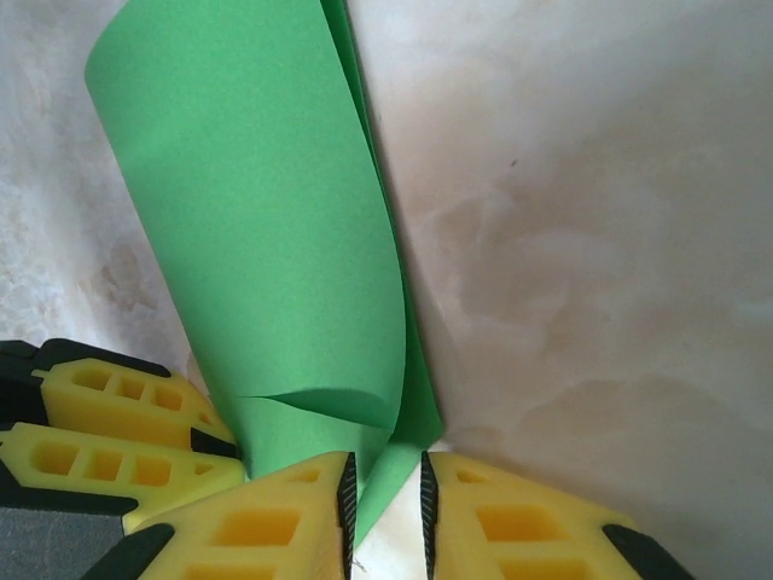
fingertips—the green paper seen at (x=226, y=105) distance? Answer: 8.9 cm away.
